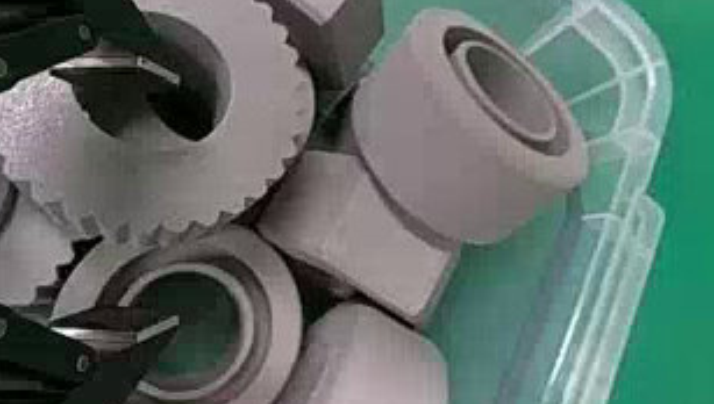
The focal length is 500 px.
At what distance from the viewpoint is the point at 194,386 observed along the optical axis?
0.22 metres

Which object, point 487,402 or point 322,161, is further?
point 322,161

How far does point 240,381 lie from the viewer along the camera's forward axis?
221 millimetres

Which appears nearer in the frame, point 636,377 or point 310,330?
point 310,330

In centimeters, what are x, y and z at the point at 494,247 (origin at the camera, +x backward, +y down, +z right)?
(-24.9, 2.3, 6.9)

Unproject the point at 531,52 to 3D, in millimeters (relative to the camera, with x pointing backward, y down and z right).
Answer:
(-246, -75, 88)

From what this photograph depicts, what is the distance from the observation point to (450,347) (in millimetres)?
238

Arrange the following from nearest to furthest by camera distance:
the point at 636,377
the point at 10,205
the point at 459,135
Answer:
the point at 459,135 → the point at 10,205 → the point at 636,377

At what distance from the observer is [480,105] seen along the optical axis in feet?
0.61

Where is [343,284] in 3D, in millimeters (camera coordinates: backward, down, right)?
(-252, 41, -6)

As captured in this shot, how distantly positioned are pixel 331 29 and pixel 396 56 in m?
0.04

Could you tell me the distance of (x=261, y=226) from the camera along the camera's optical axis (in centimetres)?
23.6

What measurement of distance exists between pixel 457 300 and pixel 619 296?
0.275 feet

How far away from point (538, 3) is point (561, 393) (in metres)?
0.17

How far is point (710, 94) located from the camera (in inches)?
16.97

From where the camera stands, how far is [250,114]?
195 millimetres

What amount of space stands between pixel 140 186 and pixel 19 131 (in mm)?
39

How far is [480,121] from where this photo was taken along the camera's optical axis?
7.00 inches

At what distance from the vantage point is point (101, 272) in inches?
8.24

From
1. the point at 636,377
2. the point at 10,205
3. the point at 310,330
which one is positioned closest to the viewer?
the point at 10,205

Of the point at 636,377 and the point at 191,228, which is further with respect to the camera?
the point at 636,377

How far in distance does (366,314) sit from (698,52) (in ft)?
1.39

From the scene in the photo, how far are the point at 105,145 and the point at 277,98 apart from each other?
0.06 meters
